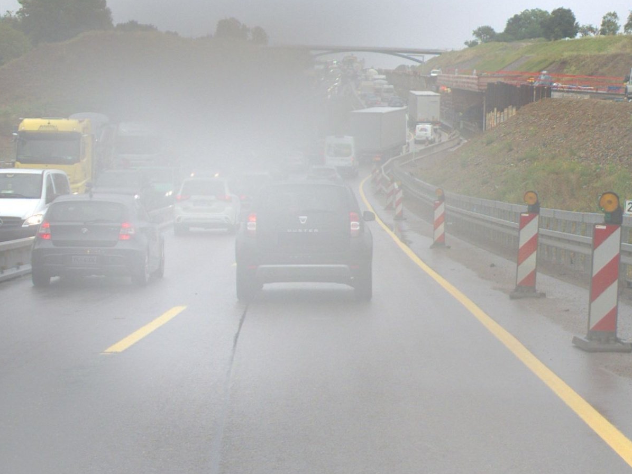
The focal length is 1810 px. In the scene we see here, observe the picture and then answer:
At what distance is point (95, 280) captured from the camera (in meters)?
26.3

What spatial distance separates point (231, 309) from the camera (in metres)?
22.9

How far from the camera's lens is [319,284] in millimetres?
23224

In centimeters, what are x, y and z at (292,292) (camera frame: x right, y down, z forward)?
(-30, 71, 2310)

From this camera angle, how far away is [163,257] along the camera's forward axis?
26541mm

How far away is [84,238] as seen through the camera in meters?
26.2

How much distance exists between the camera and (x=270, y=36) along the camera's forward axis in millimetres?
22982

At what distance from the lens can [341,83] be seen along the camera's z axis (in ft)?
75.5

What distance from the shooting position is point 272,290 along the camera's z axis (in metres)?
23.0

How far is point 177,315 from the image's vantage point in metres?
21.1
